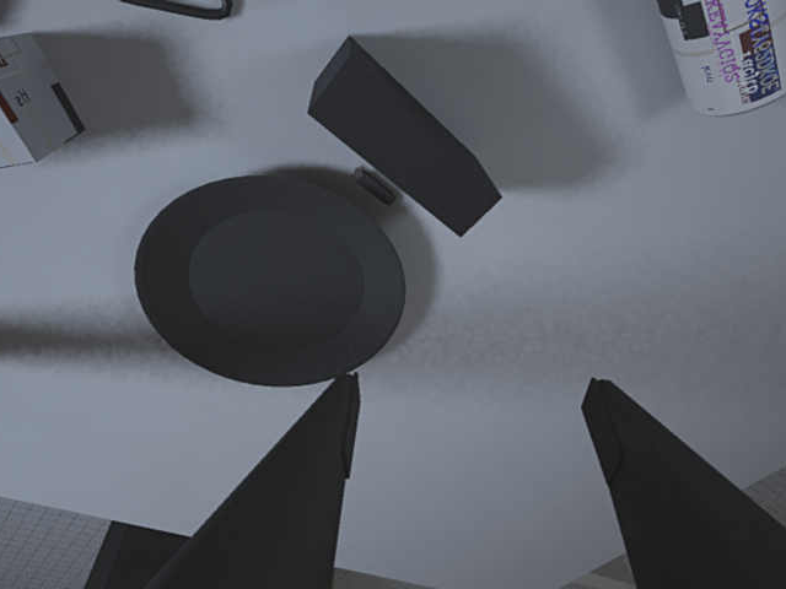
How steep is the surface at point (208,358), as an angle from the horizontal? about 28°
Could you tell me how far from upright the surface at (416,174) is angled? about 90°
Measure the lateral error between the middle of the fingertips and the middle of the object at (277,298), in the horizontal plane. about 182 mm
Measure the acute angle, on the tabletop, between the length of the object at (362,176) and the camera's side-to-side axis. about 42°
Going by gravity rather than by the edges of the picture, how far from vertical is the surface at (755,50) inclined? about 70°
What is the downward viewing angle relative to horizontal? about 53°
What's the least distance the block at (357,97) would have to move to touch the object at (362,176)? about 26 mm
